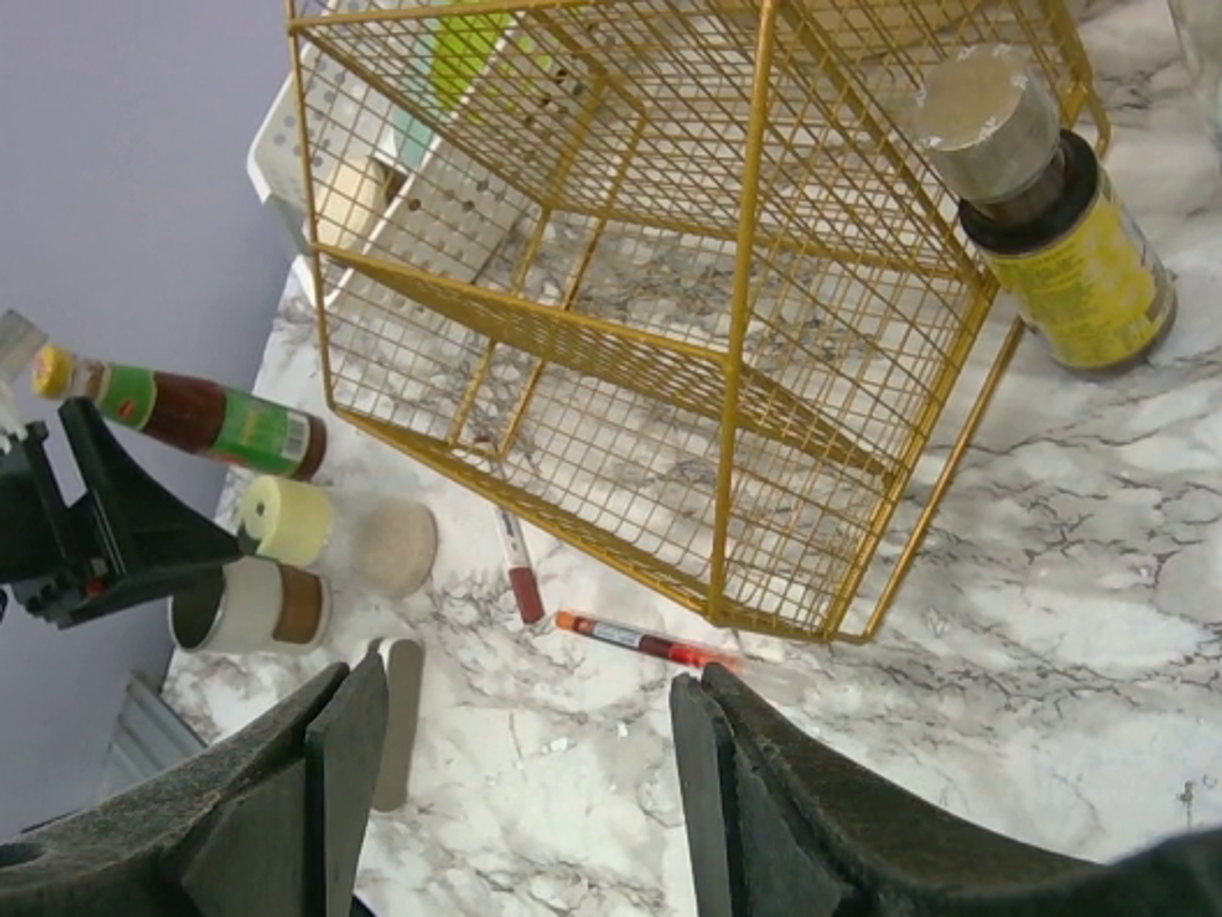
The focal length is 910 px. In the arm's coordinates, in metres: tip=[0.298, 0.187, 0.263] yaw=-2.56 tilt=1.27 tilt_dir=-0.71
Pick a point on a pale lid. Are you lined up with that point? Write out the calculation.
Pale lid: at (984, 109)
Going straight down, the gripper lands at: (1008, 761)
Offset right in the image ≈ 0.063 m (as if seen from straight overhead; perspective puts the point's pixel left of the landing spot)
Offset up in the image ≈ 0.140 m
Image right, in the arm's axes = (cos(yaw), sin(yaw)) = (cos(-2.56), sin(-2.56)) = (-0.836, -0.549)
Image up, in the arm's axes = (-sin(yaw), cos(yaw)) = (0.549, -0.836)
Move = offset right × image right + offset up × image up = 0.063 × (-0.836, -0.549) + 0.140 × (0.549, -0.836) = (0.024, -0.152) m
Goal = tip + move = (0.298, 0.187) + (0.024, -0.152) = (0.322, 0.035) m
Distance to move = √(0.024² + (-0.152)²) = 0.154 m
Lined up (within 0.02 m)? 0.154 ≥ 0.02, so no
